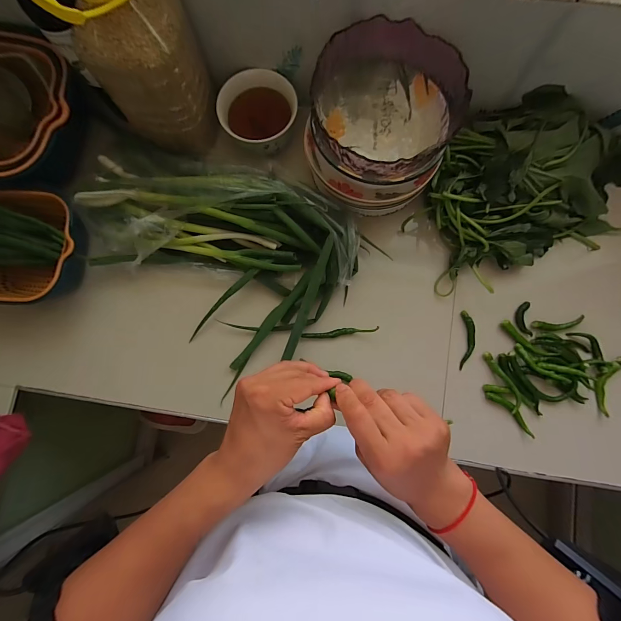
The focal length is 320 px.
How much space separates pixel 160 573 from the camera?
23.0 cm

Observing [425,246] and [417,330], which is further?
[425,246]

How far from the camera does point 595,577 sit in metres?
0.29

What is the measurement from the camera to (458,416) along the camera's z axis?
49.6cm

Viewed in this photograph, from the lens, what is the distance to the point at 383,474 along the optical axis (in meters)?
0.23

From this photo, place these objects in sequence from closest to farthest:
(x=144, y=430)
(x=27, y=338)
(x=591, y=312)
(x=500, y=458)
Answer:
(x=500, y=458) → (x=591, y=312) → (x=27, y=338) → (x=144, y=430)

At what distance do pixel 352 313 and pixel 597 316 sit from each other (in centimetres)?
40.8

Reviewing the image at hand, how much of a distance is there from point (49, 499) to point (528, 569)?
2.908 ft

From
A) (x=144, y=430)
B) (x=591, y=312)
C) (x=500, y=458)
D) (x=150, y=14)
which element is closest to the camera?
(x=150, y=14)

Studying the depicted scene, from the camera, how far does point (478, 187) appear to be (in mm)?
479

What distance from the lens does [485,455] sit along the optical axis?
48.6 cm

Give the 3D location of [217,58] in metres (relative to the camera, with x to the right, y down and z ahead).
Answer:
(-0.143, -0.388, 0.495)

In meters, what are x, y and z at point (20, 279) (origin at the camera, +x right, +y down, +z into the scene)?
(-0.481, -0.051, 0.533)

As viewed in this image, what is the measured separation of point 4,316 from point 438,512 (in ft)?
2.39

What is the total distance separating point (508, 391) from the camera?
490mm

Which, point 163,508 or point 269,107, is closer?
point 163,508

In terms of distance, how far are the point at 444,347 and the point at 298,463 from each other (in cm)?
30.1

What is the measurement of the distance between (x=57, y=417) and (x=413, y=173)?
83.1 cm

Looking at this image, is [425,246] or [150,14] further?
[425,246]

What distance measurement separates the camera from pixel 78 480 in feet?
2.58

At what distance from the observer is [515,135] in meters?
0.47

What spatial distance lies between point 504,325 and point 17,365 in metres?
0.85

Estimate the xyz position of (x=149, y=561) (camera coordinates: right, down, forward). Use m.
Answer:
(-0.119, 0.185, 0.237)
